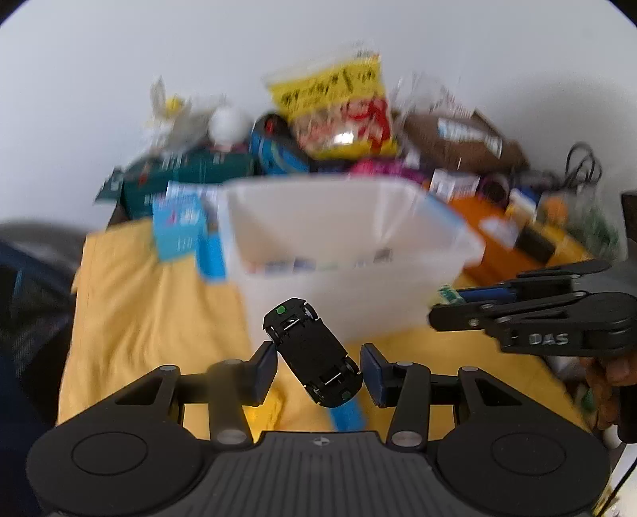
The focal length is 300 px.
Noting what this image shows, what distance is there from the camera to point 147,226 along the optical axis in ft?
1.448

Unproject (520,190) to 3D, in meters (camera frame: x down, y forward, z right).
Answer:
(-0.191, 0.488, 0.418)

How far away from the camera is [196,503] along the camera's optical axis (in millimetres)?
38

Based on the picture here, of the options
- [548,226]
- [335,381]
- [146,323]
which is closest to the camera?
[335,381]

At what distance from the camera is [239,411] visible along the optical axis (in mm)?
70

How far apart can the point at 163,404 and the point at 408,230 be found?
1.348 ft

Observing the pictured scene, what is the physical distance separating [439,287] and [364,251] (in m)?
0.163

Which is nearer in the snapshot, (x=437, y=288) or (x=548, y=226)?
(x=437, y=288)

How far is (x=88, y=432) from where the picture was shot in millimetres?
48

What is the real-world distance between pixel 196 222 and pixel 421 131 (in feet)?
1.518

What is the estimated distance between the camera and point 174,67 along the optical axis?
47.5 cm

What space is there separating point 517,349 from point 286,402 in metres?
0.219

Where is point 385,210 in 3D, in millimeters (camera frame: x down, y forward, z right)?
(-108, 427, 101)

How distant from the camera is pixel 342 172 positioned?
603 millimetres

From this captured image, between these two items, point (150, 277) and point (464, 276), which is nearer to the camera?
point (150, 277)

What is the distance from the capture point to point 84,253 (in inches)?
14.39

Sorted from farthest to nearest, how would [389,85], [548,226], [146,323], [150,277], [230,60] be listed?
[389,85] → [230,60] → [548,226] → [150,277] → [146,323]

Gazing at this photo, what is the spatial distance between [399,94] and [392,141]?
0.463 feet

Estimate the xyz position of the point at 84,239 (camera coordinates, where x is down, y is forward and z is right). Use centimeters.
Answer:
(-12.5, 65.7, -67.7)

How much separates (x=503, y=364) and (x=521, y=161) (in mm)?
500

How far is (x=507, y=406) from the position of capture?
6.3 centimetres

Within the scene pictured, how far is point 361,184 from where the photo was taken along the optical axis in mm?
392

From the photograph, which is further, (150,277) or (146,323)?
(150,277)
